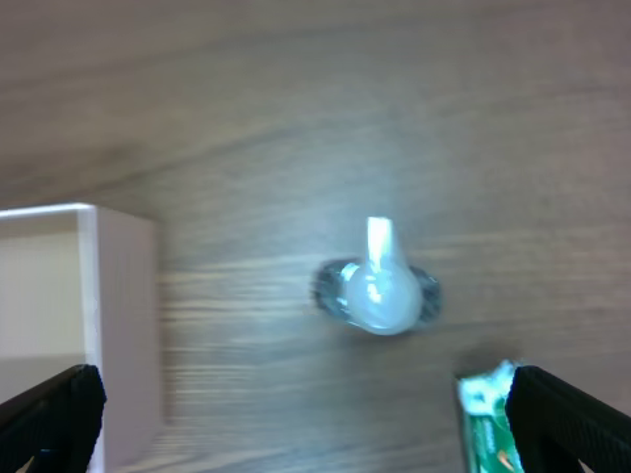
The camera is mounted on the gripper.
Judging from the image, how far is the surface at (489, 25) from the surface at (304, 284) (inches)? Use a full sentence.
The surface at (489, 25) and the surface at (304, 284) sit about 11.2 in from each other.
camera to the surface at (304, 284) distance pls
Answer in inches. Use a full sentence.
From the lens, the surface at (304, 284) is about 14.7 in away.
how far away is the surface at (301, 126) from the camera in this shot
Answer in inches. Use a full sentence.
The camera sees the surface at (301, 126) at a depth of 15.3 in.
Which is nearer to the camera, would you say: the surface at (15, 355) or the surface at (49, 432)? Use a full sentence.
From the camera's viewpoint, the closer of the surface at (15, 355) and the surface at (49, 432) is the surface at (49, 432).
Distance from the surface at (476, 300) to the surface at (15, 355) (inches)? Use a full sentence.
The distance separating the surface at (15, 355) and the surface at (476, 300) is roughly 16.7 in.
